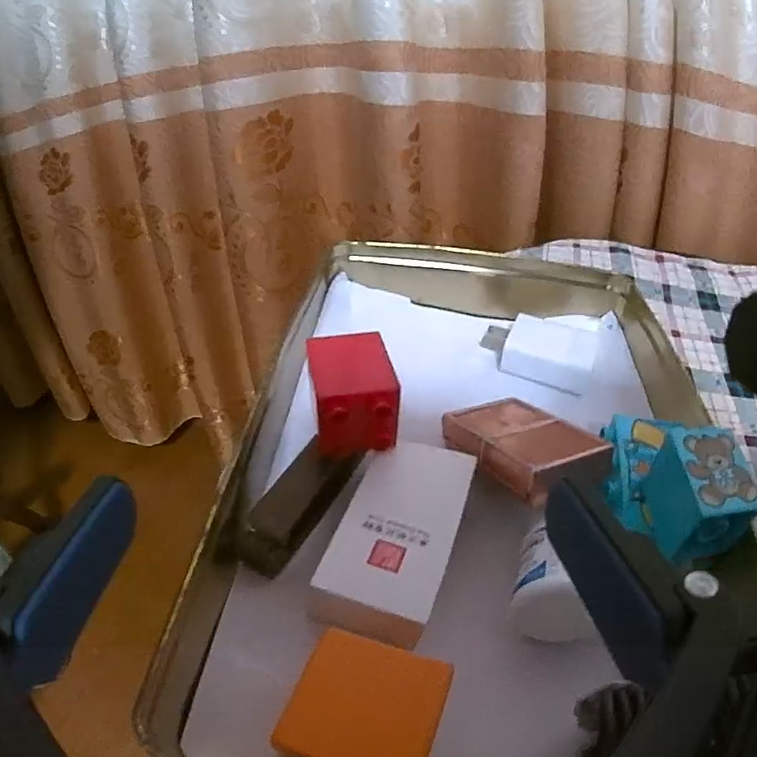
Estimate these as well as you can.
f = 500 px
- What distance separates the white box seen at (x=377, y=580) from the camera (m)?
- 0.145 meters
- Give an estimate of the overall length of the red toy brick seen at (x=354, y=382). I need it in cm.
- 4.7 centimeters
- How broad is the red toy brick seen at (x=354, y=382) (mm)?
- 30 millimeters
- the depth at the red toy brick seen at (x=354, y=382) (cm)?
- 18.0 centimeters
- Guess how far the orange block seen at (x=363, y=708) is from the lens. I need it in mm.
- 97 millimeters
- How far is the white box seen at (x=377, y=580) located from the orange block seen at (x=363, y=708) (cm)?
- 5.0 centimeters
